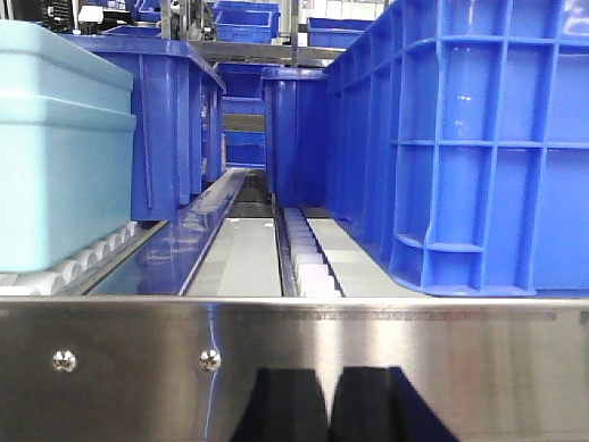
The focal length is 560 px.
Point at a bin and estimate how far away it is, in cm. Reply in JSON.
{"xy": [41, 153], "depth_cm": 31.9}
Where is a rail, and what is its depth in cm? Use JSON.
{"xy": [439, 386], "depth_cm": 24.2}
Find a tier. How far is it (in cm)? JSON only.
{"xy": [529, 147], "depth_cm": 28.7}
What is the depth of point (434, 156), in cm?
29.1
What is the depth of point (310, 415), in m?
0.093
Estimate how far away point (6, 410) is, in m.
0.225
